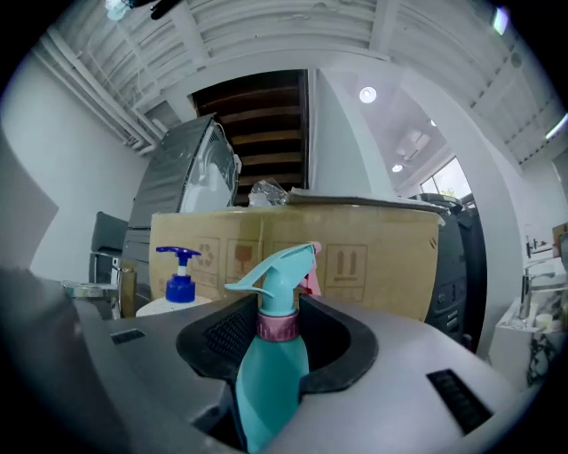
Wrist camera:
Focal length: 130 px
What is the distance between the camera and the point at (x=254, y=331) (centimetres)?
9.3 centimetres
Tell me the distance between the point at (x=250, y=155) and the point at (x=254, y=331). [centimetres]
192.0 centimetres
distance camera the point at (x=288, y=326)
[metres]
0.086 metres
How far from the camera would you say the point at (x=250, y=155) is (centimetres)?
164.9 centimetres
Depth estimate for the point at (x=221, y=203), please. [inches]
32.4 inches
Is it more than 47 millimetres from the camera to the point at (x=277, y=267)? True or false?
true
